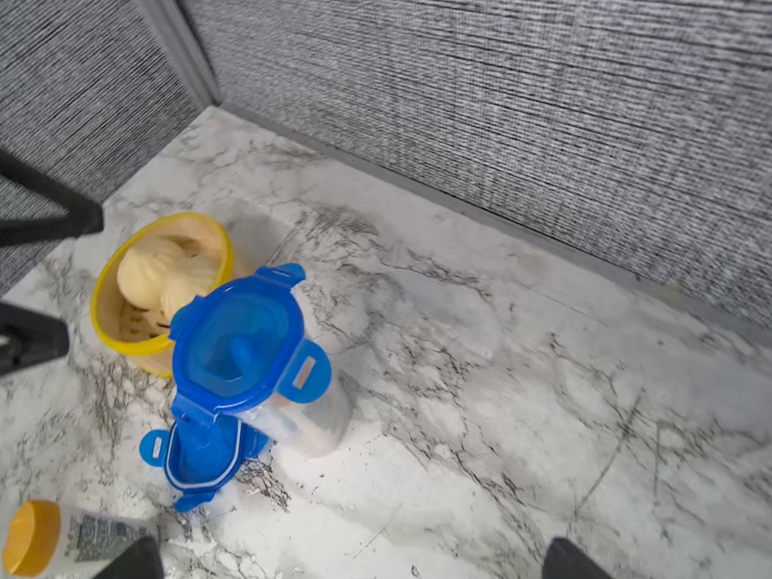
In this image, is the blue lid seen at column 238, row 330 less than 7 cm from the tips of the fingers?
no

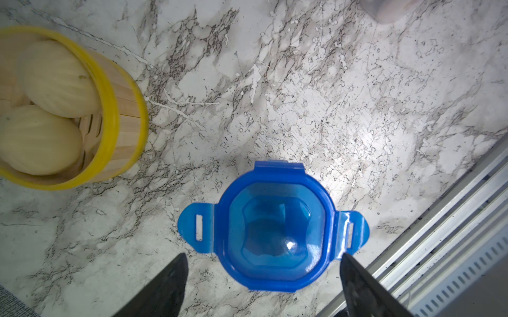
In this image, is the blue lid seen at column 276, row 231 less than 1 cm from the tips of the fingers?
no

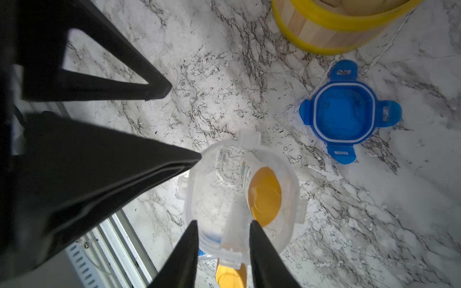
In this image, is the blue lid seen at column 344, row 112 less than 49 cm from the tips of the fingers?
yes

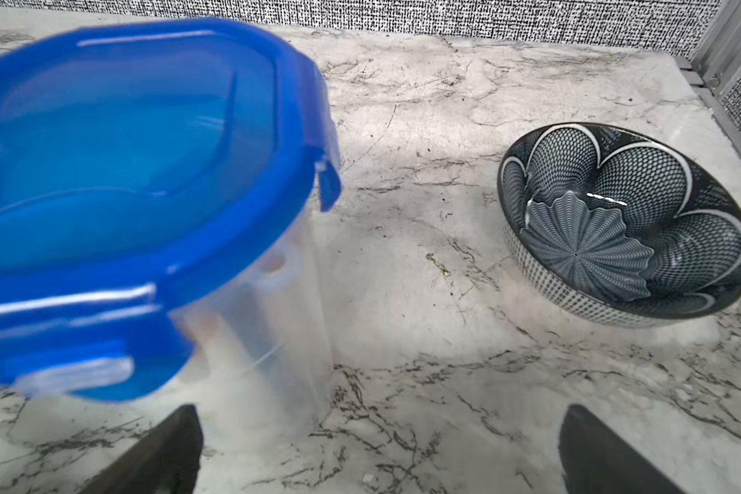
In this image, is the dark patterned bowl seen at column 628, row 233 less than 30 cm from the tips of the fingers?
yes

